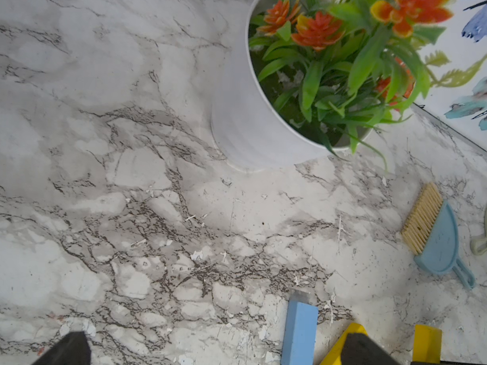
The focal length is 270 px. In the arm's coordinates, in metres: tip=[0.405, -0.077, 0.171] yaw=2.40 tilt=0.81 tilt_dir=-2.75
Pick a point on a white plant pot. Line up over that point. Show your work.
White plant pot: at (258, 142)
Where the gripper would land: (141, 296)
Error right in the image ~ 0.072 m
Error up in the image ~ 0.114 m
Image right, in the arm's axes = (cos(yaw), sin(yaw)) = (cos(2.40), sin(2.40)) = (-0.737, 0.675)
Image up, in the arm's axes = (-sin(yaw), cos(yaw)) = (-0.675, -0.737)
Move = error right * image right + error up * image up = 0.072 * (-0.737, 0.675) + 0.114 * (-0.675, -0.737) = (-0.130, -0.035) m
Target = tip + move = (0.405, -0.077) + (-0.130, -0.035) = (0.275, -0.112) m
Distance to move = sqrt((-0.130)**2 + (-0.035)**2) = 0.135 m
Lined up to begin with (within 0.02 m)? 0.135 >= 0.02, so no
